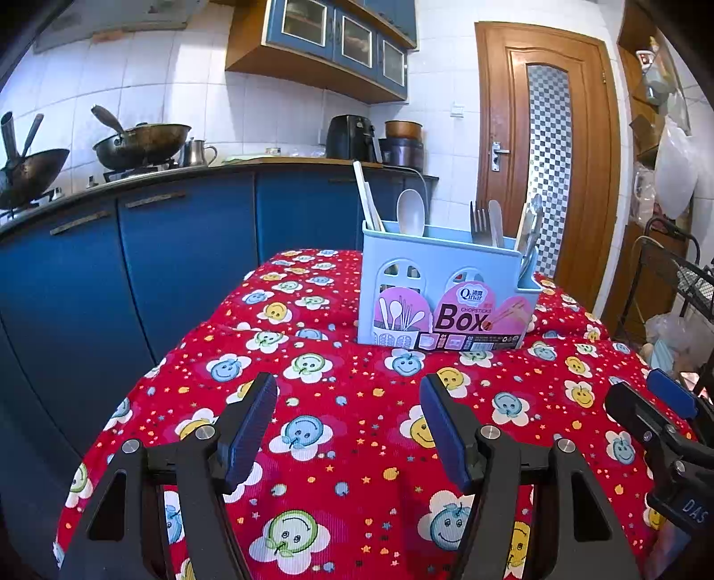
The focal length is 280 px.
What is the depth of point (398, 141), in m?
1.345
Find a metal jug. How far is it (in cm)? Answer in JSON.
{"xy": [194, 150], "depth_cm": 80.2}
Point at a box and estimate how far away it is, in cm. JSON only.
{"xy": [440, 291], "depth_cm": 23.1}
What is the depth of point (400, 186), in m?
1.255
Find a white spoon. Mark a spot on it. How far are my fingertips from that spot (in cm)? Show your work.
Where the fingertips would meet: at (350, 377), depth ≈ 13.1 cm
White spoon: at (410, 206), depth ≈ 25.5 cm
Forward = object depth - fingertip depth = 25.5 - 13.1 = 12.4 cm
Right of the fingertips ≈ 5.8 cm
Down from the fingertips ≈ -13.2 cm
Distance = √(forward² + right² + down²) = √(12.4² + 5.8² + (-13.2)²) = 19.0 cm
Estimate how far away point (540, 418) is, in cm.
16.6
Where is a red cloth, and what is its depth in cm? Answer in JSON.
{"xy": [353, 496], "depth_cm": 12.8}
